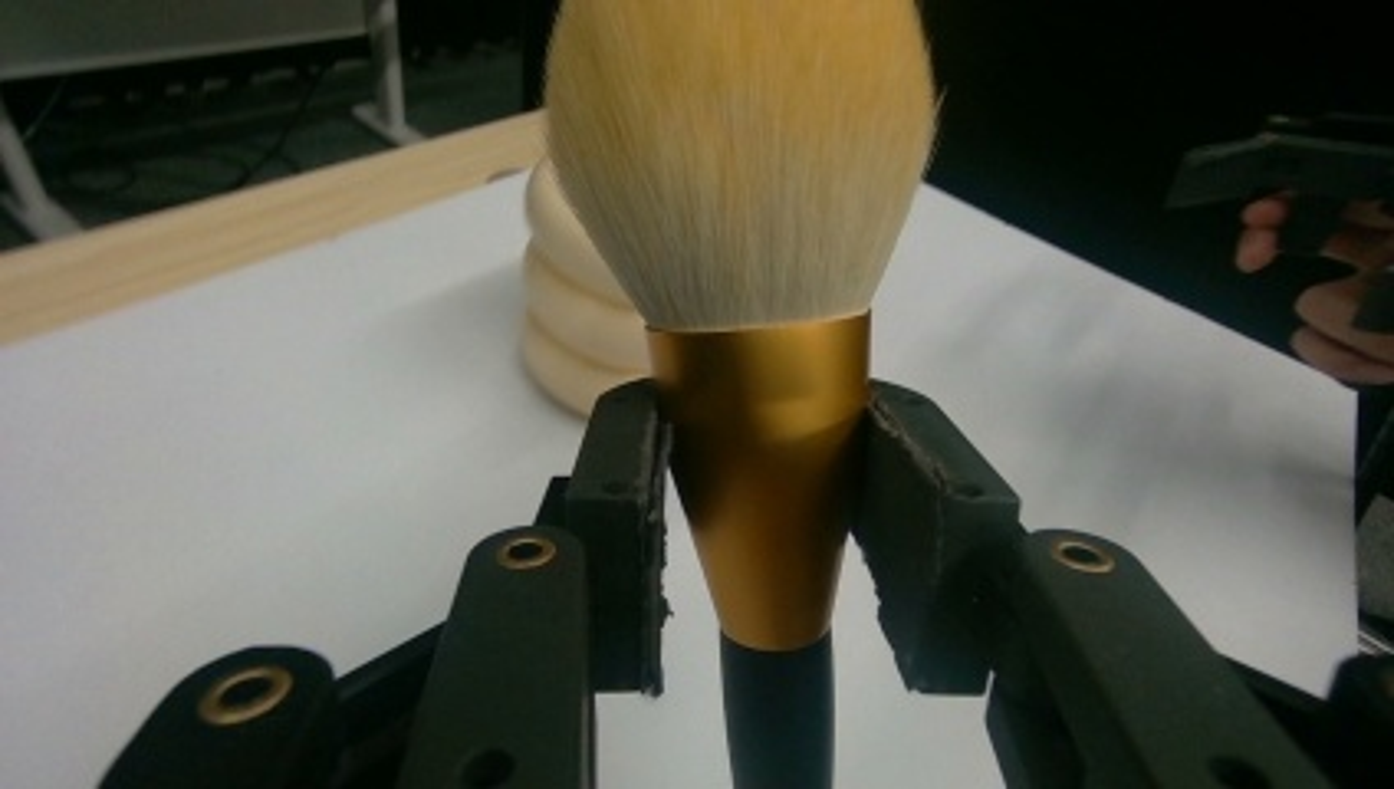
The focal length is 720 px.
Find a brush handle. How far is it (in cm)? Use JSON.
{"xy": [777, 682], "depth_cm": 9.3}
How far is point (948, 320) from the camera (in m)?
0.432
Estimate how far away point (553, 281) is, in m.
0.279
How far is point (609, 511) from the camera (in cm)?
7.0
